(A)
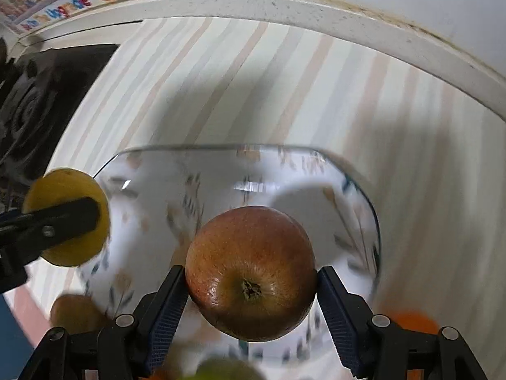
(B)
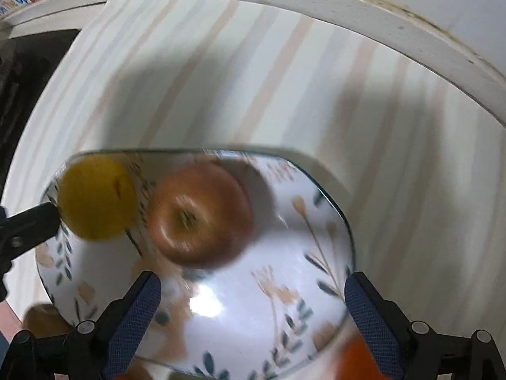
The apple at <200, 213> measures 2.2 inches across.
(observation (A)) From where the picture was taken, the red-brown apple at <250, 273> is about 3.7 inches away.
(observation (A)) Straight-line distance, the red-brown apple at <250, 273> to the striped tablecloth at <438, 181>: 7.7 inches.
